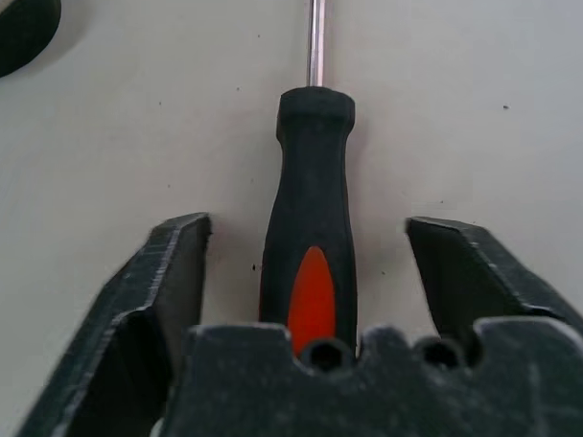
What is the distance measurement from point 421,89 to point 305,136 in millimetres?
49

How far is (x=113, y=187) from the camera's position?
0.10m

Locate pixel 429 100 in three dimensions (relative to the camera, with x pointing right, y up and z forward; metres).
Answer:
(0.043, 0.037, 0.119)

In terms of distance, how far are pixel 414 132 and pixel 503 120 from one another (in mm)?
31

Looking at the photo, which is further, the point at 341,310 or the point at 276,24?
the point at 276,24

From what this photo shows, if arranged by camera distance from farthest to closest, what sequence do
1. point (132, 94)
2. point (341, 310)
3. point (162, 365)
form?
point (132, 94) → point (341, 310) → point (162, 365)

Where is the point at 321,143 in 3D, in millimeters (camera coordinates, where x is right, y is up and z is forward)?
(8, 19, 96)

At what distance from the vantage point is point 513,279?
65 millimetres

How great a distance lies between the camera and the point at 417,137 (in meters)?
0.12

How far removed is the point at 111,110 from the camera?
4.26 inches

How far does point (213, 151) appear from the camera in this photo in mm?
109

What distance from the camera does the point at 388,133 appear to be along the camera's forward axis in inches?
4.52

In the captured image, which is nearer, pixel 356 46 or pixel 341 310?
pixel 341 310

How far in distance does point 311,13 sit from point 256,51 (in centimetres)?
2.2

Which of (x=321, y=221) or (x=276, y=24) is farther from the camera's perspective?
(x=276, y=24)

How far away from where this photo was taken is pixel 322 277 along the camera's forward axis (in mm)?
87

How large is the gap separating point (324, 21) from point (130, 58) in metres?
0.06

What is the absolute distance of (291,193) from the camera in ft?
0.31

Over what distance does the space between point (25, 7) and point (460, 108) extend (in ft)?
0.42

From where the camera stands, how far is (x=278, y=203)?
9.5 cm

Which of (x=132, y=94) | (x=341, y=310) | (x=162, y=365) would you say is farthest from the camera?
(x=132, y=94)

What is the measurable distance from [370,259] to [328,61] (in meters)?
0.06

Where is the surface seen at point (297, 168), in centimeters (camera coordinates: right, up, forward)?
(0.2, 1.3, 9.5)
